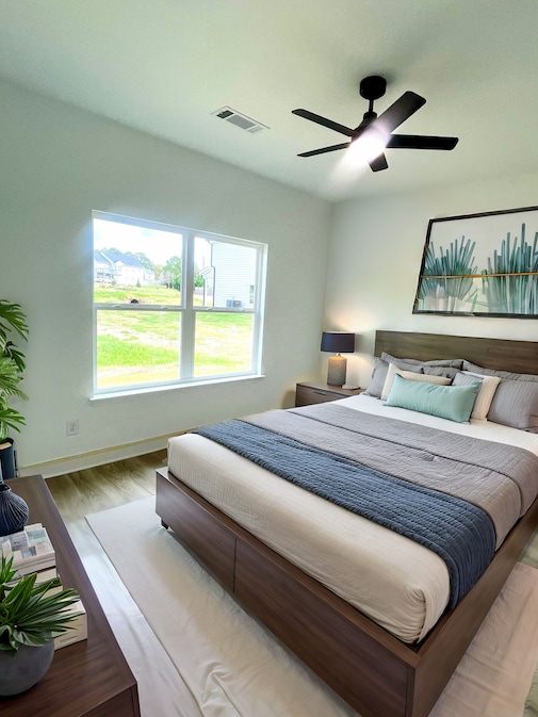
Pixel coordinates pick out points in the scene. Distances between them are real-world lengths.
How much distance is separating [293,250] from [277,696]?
393cm

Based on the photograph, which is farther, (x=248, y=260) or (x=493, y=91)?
(x=248, y=260)

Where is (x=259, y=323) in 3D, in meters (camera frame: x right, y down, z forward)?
(-0.09, -0.41, 4.37)

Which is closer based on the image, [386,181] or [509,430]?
[509,430]

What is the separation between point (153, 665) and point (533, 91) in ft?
11.2

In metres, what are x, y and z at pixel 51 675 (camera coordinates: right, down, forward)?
(-0.55, 0.81, 1.02)

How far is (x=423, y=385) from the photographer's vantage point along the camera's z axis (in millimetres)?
3158

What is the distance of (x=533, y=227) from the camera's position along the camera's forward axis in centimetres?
316

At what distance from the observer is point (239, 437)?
236 centimetres

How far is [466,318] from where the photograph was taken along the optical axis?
360 centimetres

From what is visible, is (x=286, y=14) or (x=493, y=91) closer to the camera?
(x=286, y=14)

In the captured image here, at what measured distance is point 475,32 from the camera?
168 centimetres

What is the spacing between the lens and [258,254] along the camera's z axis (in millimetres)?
4256

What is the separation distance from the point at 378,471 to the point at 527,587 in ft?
3.53

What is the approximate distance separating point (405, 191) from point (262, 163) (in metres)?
1.56

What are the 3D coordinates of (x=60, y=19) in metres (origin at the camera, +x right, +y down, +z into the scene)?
(-1.03, -1.68, 1.93)

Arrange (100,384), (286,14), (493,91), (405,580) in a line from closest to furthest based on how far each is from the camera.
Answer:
(405,580) < (286,14) < (493,91) < (100,384)

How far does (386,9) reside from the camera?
163cm

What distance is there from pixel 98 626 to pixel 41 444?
7.30ft

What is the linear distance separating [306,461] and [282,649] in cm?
81

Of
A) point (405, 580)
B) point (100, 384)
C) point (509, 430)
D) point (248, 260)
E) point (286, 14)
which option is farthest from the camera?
point (248, 260)

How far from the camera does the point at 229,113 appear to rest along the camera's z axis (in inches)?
106

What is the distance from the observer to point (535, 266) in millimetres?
3165
